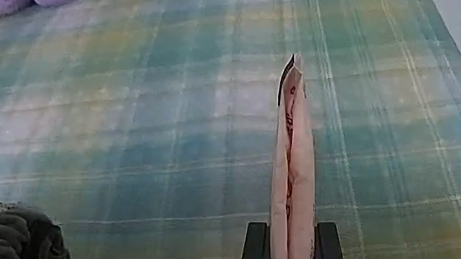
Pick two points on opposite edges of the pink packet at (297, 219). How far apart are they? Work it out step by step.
Real span ~ 1.1 cm
Opposite edges: (270, 219), (315, 219)
Span in the image = 315 - 270 = 45 px
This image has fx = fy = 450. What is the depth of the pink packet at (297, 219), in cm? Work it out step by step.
Distance = focal length * real span / span in the image = 450 * 1.1 / 45 = 11.0 cm
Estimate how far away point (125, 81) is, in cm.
28.3
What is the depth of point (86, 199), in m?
0.218
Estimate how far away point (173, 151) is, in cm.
23.7
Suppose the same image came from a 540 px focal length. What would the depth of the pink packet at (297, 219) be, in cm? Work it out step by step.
Distance = focal length * real span / span in the image = 540 * 1.1 / 45 = 13.2 cm
